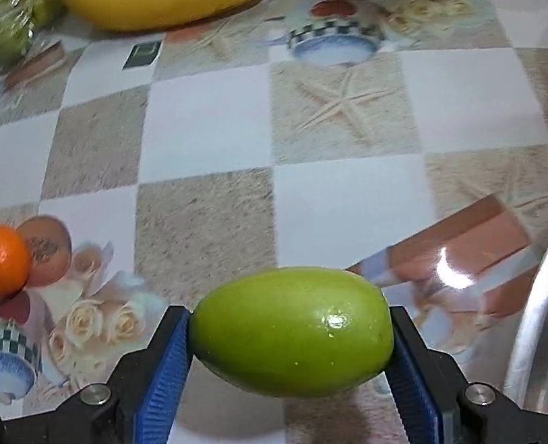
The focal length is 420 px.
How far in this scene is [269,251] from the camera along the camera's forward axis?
6.73 inches

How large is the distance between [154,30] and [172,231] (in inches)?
5.72

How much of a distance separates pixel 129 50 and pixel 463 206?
21.5 cm

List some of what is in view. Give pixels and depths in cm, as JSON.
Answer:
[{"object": "green fruit", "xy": [292, 331], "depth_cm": 9.7}]

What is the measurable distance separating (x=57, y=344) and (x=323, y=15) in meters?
0.226

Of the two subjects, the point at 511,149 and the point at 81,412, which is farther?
the point at 511,149

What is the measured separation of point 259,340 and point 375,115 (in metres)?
0.127

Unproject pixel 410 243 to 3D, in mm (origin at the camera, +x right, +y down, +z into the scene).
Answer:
(55, 9, 161)

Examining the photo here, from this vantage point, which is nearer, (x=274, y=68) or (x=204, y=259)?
(x=204, y=259)

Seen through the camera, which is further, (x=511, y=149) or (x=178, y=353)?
(x=511, y=149)

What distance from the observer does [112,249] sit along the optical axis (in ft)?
0.614

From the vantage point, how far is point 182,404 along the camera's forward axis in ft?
0.511

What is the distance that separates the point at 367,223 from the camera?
0.167 metres

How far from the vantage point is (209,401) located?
0.507 feet

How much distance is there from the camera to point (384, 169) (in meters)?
0.174

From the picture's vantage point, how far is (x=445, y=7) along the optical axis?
0.664 ft

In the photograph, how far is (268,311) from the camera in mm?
100

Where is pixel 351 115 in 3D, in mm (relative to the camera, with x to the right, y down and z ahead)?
(36, -50, 186)
